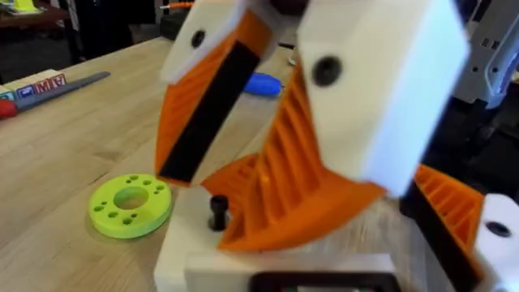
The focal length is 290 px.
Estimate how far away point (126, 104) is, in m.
0.545
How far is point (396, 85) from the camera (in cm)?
8.2
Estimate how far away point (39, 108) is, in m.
0.499
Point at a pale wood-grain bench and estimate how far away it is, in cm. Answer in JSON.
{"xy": [49, 163], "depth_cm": 39.7}
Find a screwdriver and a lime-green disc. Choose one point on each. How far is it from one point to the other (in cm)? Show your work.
Screwdriver: pixel (263, 83), depth ≈ 61.4 cm
Lime-green disc: pixel (130, 205), depth ≈ 35.1 cm
Offset across the image ≈ 26.1 cm
Depth offset = 61.4 - 35.1 = 26.3 cm
Distance = sqrt(offset across the image^2 + depth offset^2) = sqrt(26.1^2 + 26.3^2) = 37.1 cm
